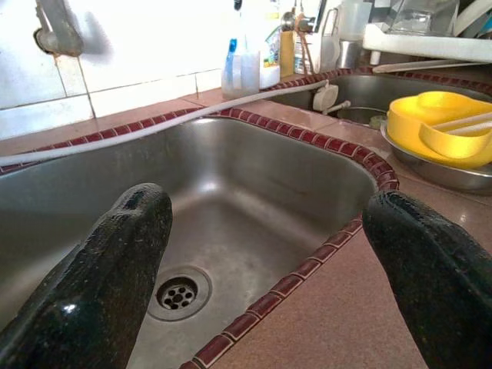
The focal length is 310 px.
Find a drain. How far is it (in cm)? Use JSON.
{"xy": [181, 291], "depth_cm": 41.0}
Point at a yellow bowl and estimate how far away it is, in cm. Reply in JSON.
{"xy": [423, 137], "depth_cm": 28.2}
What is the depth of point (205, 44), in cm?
57.3
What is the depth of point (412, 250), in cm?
7.7
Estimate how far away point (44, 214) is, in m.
0.386
